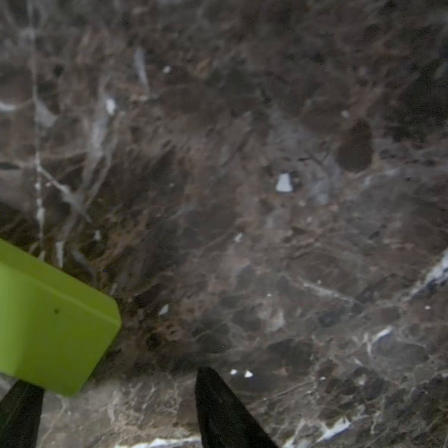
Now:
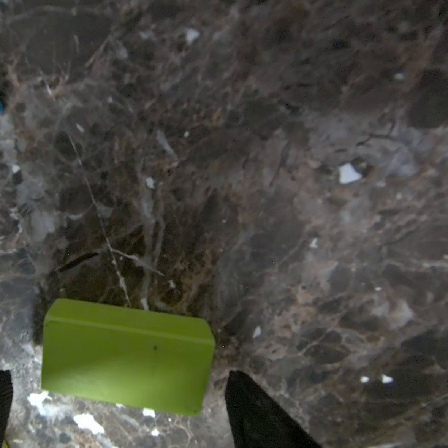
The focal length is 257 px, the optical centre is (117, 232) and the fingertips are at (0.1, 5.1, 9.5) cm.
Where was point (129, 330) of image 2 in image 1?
[31, 280]
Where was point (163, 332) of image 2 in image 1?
[69, 296]
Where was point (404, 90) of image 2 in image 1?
[343, 128]
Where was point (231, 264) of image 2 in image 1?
[164, 233]
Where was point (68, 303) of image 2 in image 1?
out of view
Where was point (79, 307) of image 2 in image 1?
out of view
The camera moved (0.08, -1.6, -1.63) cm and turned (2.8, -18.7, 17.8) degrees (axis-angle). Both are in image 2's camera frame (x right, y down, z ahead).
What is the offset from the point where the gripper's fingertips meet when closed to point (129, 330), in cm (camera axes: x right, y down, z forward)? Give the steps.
In image 1: (31, 280)
Lens distortion: small, but non-square pixels can throw off triangulation
Depth by eye ≈ 8.8 cm
Right of the camera ≈ 0.4 cm
Down from the camera ≈ 3.1 cm
Offset = (right, down, depth) - fingertips = (0.4, 3.1, 8.8) - (0.1, 5.1, 9.5) = (0.3, -2.0, -0.7) cm
Would closing now pinch that exact spot? no
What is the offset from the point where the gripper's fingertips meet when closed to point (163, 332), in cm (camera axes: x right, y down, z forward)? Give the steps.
In image 1: (69, 296)
Lens distortion: small, but non-square pixels can throw off triangulation
Depth by eye ≈ 8.9 cm
Right of the camera ≈ 1.6 cm
Down from the camera ≈ 3.2 cm
Offset = (right, down, depth) - fingertips = (1.6, 3.2, 8.9) - (0.1, 5.1, 9.5) = (1.5, -1.9, -0.6) cm
Would closing now pinch that exact spot? no
